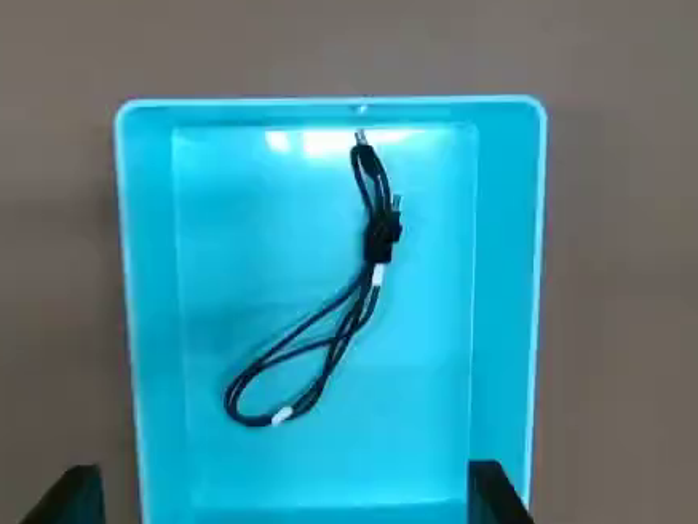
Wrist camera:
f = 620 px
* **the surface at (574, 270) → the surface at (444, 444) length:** 16.8 cm
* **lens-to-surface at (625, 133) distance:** 45.8 cm
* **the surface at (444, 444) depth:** 49.1 cm
